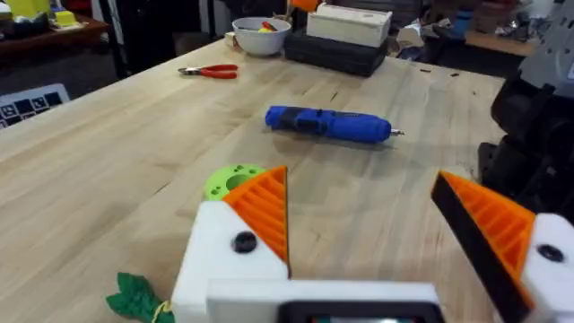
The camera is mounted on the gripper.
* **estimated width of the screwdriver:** 4.2 cm.
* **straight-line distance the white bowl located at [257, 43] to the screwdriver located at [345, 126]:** 42.1 cm.
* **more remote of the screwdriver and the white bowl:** The white bowl.
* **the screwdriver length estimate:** 23.6 cm.
